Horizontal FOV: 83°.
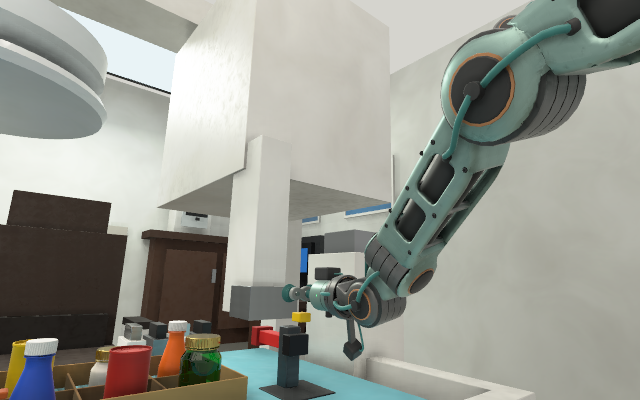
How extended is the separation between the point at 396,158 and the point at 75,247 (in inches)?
95.48

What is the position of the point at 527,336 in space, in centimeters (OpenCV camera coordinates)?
(123.1, 81.0, 215.1)

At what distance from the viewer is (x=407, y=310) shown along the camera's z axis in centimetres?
283.0

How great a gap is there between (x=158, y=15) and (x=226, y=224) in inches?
103.62

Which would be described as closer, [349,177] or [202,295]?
[349,177]

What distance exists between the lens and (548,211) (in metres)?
2.17

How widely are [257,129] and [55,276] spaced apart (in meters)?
1.65

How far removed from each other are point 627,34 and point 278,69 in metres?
1.18

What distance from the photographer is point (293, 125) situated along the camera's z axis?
51.22 inches

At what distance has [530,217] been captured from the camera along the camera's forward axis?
2242mm

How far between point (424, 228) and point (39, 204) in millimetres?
2380

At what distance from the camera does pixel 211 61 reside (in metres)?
1.55

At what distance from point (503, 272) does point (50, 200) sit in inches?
109.34

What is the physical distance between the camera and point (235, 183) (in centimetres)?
119.7

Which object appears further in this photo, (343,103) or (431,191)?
(343,103)

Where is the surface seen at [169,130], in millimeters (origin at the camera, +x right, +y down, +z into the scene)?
(-792, -366, 1907)

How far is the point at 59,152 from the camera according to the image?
323.7 cm

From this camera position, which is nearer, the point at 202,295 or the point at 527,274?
the point at 527,274

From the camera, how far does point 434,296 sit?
266.7cm

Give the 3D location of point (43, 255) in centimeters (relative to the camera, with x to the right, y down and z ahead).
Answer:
(-153.1, 30.7, 200.7)

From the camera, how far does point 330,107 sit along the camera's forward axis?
4.704ft

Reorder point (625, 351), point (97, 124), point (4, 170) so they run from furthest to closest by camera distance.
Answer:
point (4, 170), point (625, 351), point (97, 124)

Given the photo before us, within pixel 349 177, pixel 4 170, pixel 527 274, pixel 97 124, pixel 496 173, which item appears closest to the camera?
pixel 496 173
